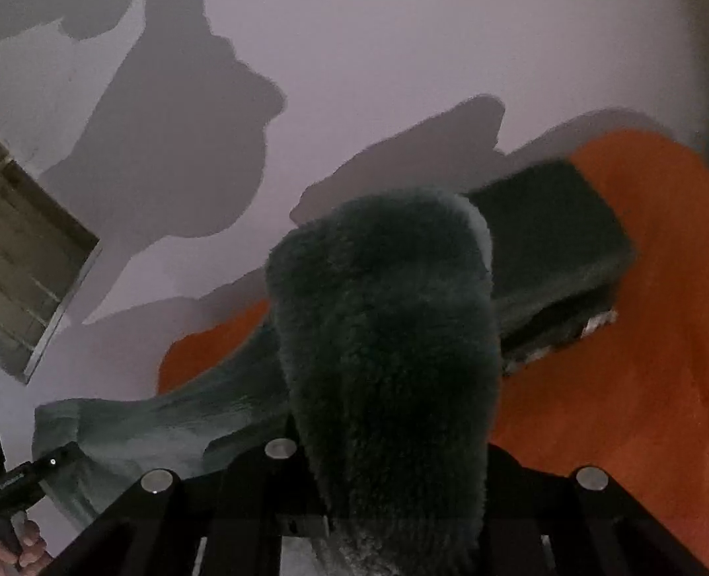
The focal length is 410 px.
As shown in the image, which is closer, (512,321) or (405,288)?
(405,288)

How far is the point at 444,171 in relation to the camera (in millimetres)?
801

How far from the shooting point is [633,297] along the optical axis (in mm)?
475

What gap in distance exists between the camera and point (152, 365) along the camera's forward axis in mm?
1270

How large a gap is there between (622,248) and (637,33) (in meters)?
0.452

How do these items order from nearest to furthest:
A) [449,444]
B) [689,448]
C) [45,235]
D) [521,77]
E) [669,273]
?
1. [449,444]
2. [689,448]
3. [669,273]
4. [521,77]
5. [45,235]

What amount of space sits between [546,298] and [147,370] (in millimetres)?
1262

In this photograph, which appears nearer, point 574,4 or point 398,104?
point 574,4

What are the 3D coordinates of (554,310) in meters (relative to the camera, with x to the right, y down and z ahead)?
(0.260, 0.032, 0.487)

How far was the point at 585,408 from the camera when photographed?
44.9 cm

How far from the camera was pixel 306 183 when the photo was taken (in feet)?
2.842

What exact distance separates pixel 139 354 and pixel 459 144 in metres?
1.182

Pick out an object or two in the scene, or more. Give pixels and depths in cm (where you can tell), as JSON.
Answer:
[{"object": "orange bed cover", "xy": [672, 378], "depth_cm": 38.0}, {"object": "garment", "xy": [388, 354]}]

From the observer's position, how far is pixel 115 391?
1144mm

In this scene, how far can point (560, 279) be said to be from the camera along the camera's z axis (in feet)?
1.481

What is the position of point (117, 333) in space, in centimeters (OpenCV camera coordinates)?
(-79.6, 16.1, 119.7)

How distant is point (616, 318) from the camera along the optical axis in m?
0.477

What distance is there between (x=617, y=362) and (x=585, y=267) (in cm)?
14.1
